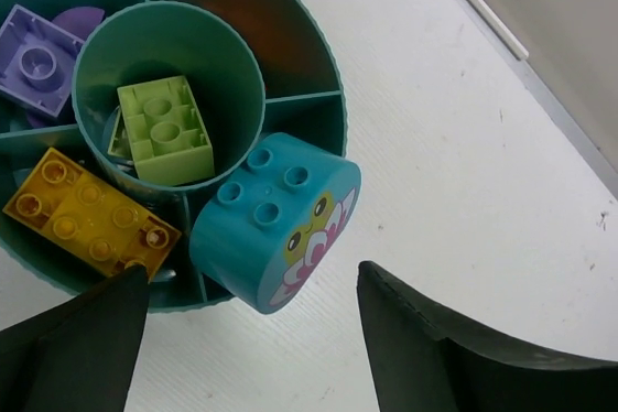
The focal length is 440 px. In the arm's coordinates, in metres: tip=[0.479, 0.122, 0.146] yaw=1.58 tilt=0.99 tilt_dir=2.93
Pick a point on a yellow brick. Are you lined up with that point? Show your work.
Yellow brick: at (89, 214)
Where the gripper would land if it went straight down: (252, 273)
Offset right in the image: about -0.056 m
Offset up in the image: about 0.024 m
Image right, in the arm's axes = (cos(yaw), sin(yaw)) = (cos(1.58), sin(1.58)) = (-0.009, 1.000)
Image up, in the arm's axes = (-sin(yaw), cos(yaw)) = (-1.000, -0.009)
Move = offset right * image right + offset up * image up = -0.056 * (-0.009, 1.000) + 0.024 * (-1.000, -0.009) = (-0.023, -0.056) m
New position = tip + move = (0.479, 0.122) + (-0.023, -0.056) = (0.456, 0.066) m
Length of the move = sqrt((-0.023)^2 + (-0.056)^2) = 0.061 m
Lined up (within 0.02 m)? 0.061 >= 0.02, so no
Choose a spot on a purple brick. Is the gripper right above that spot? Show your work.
Purple brick: at (29, 60)
Where the gripper would land if it went straight down: (252, 273)
Offset right in the image: about -0.077 m
Offset up in the image: about 0.081 m
Image right, in the arm's axes = (cos(yaw), sin(yaw)) = (cos(1.58), sin(1.58)) = (-0.009, 1.000)
Image up, in the arm's axes = (-sin(yaw), cos(yaw)) = (-1.000, -0.009)
Move = offset right * image right + offset up * image up = -0.077 * (-0.009, 1.000) + 0.081 * (-1.000, -0.009) = (-0.080, -0.078) m
New position = tip + move = (0.479, 0.122) + (-0.080, -0.078) = (0.399, 0.044) m
Length of the move = sqrt((-0.080)^2 + (-0.078)^2) = 0.112 m
Lined up (within 0.02 m)? 0.112 >= 0.02, so no
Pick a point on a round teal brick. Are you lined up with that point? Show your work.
Round teal brick: at (271, 219)
Where the gripper would land if it went straight down: (252, 273)
Offset right in the image: about 0.003 m
Offset up in the image: about 0.017 m
Image right, in the arm's axes = (cos(yaw), sin(yaw)) = (cos(1.58), sin(1.58)) = (-0.009, 1.000)
Image up, in the arm's axes = (-sin(yaw), cos(yaw)) = (-1.000, -0.009)
Move = offset right * image right + offset up * image up = 0.003 * (-0.009, 1.000) + 0.017 * (-1.000, -0.009) = (-0.017, 0.003) m
New position = tip + move = (0.479, 0.122) + (-0.017, 0.003) = (0.462, 0.125) m
Length of the move = sqrt((-0.017)^2 + 0.003^2) = 0.017 m
Lined up (within 0.02 m)? 0.017 < 0.02, so yes
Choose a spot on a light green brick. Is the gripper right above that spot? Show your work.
Light green brick: at (164, 128)
Where the gripper would land if it went straight down: (252, 273)
Offset right in the image: about -0.026 m
Offset up in the image: about 0.058 m
Image right, in the arm's axes = (cos(yaw), sin(yaw)) = (cos(1.58), sin(1.58)) = (-0.009, 1.000)
Image up, in the arm's axes = (-sin(yaw), cos(yaw)) = (-1.000, -0.009)
Move = offset right * image right + offset up * image up = -0.026 * (-0.009, 1.000) + 0.058 * (-1.000, -0.009) = (-0.058, -0.027) m
New position = tip + move = (0.479, 0.122) + (-0.058, -0.027) = (0.421, 0.095) m
Length of the move = sqrt((-0.058)^2 + (-0.027)^2) = 0.064 m
Lined up (within 0.02 m)? 0.064 >= 0.02, so no
